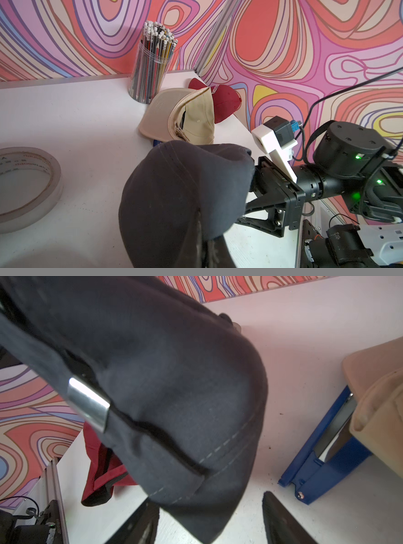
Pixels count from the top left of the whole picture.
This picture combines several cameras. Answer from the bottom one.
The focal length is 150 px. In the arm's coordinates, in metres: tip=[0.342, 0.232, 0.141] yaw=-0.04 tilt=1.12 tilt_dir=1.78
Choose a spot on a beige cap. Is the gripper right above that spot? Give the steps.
Beige cap: at (392, 417)
Going straight down, the gripper lands at: (259, 513)
Offset right in the image ≈ 0.121 m
Offset up in the image ≈ 0.049 m
Image right, in the arm's axes = (cos(yaw), sin(yaw)) = (cos(-0.04), sin(-0.04)) = (0.999, -0.040)
Image up, in the arm's axes = (-sin(yaw), cos(yaw)) = (0.040, 0.999)
Move = offset right × image right + offset up × image up = 0.121 × (0.999, -0.040) + 0.049 × (0.040, 0.999) = (0.123, 0.044) m
Goal = tip + move = (0.342, 0.232) + (0.123, 0.044) = (0.465, 0.276) m
Distance to move = √(0.123² + 0.044²) = 0.131 m
Lined up (within 0.02 m)? 0.131 ≥ 0.02, so no
